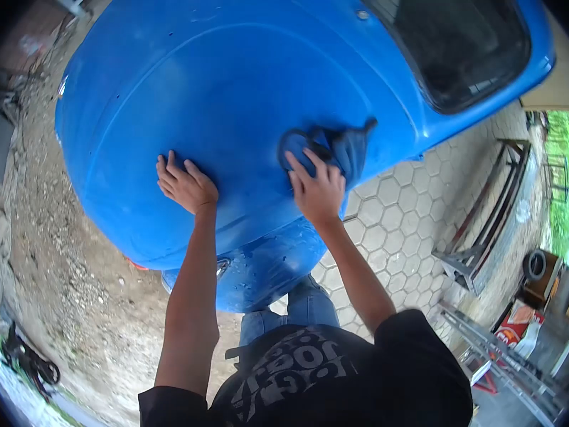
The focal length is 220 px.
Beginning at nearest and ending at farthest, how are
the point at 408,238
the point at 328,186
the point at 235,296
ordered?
the point at 328,186
the point at 235,296
the point at 408,238

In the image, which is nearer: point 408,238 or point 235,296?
point 235,296

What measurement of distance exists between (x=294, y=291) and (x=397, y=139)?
0.678 m

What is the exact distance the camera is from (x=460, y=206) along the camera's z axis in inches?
63.96

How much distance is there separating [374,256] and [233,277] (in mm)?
1222

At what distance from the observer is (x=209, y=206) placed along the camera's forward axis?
0.410 metres

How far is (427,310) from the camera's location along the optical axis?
1.814 m

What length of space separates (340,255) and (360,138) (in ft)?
0.818

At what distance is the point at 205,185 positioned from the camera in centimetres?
39.9

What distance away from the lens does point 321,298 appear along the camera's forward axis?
71.6 cm

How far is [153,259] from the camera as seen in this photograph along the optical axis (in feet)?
1.904

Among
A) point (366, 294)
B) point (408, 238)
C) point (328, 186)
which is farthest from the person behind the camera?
point (408, 238)

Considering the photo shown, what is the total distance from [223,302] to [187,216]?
14.45 inches

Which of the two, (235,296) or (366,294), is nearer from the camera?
(366,294)

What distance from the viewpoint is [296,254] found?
2.261 feet

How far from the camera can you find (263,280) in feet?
2.219

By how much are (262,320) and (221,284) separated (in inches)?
7.02

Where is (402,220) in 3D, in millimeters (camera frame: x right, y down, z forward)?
(917, 51, 1524)

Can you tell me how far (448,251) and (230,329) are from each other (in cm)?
206.7

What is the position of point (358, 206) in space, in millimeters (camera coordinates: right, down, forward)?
(499, -46, 1411)

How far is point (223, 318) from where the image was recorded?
1.492 metres

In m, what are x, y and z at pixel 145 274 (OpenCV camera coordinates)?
(-1.047, 0.446, 1.359)
